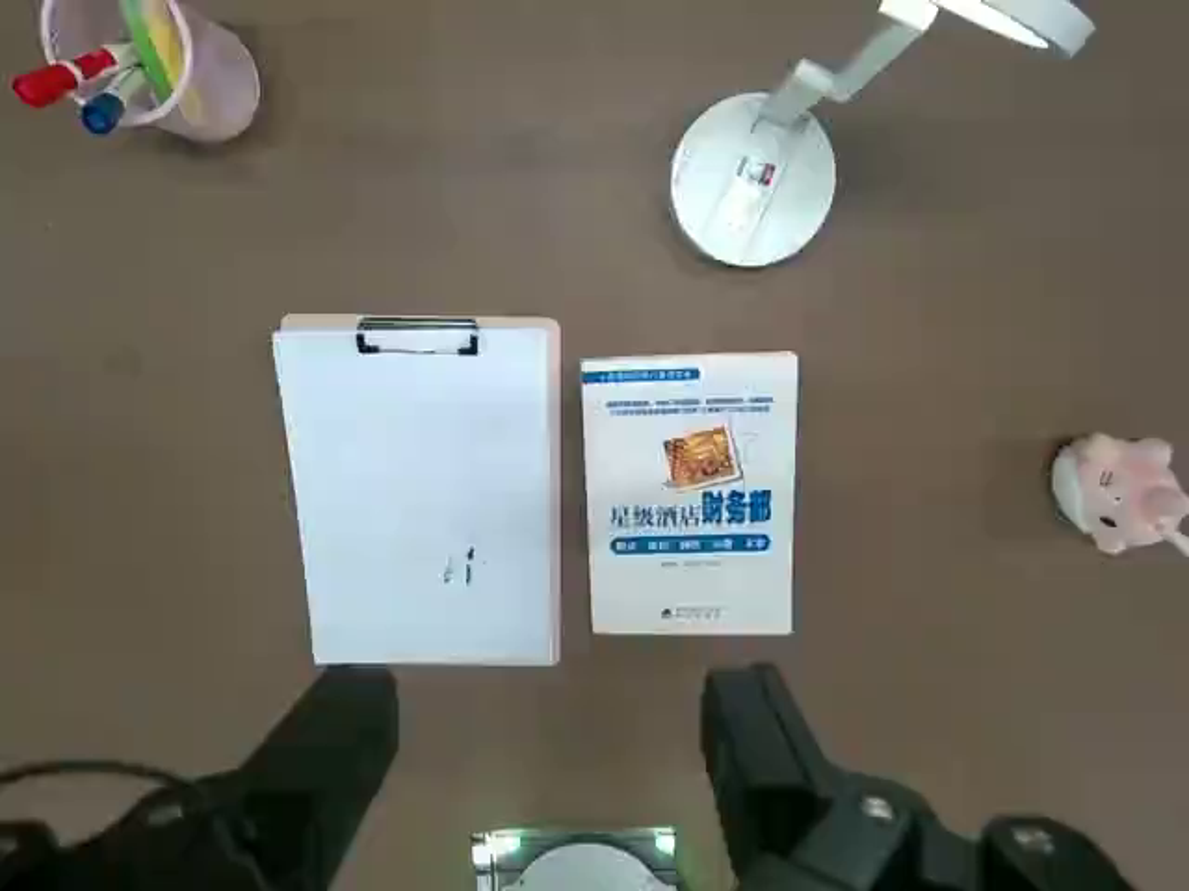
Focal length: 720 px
(1) What is the direct line distance between the clipboard at 422,422 and the book at 688,435, in mm?
Solution: 215
(2) Give me the width of the clipboard at 422,422, please. Measure in mm.
Solution: 223
(3) What's the minimum gripper opening that fits around the book at 688,435, in mm?
Solution: 169
